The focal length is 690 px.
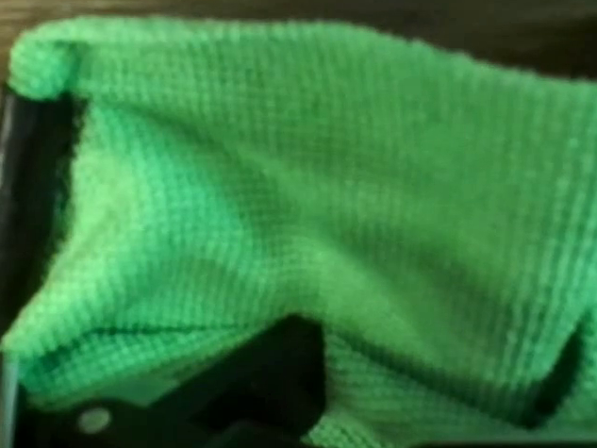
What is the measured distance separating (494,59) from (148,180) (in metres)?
0.061

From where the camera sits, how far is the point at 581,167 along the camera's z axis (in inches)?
3.94

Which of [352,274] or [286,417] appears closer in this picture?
[286,417]

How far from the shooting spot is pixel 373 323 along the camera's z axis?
126 millimetres

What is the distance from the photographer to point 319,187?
11.7 centimetres

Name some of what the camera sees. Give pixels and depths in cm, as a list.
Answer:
- bright green cloth [354, 141]: 11.0 cm

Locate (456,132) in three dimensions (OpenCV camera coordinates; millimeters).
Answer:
(24, -14, 104)

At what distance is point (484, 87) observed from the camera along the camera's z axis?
9.9cm

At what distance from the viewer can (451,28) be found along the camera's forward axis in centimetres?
11.1

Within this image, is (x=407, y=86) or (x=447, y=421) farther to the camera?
(x=447, y=421)

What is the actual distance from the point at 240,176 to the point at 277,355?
31mm

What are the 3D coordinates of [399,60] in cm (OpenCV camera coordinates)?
(1.5, -2.4, 10.1)

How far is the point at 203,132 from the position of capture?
0.115 meters

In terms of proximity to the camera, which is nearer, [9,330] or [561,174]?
[561,174]

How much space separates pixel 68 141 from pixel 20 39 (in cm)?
1.8

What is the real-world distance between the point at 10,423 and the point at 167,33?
0.060 meters

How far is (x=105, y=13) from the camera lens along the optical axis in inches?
4.39

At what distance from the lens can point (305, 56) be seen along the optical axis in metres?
0.104
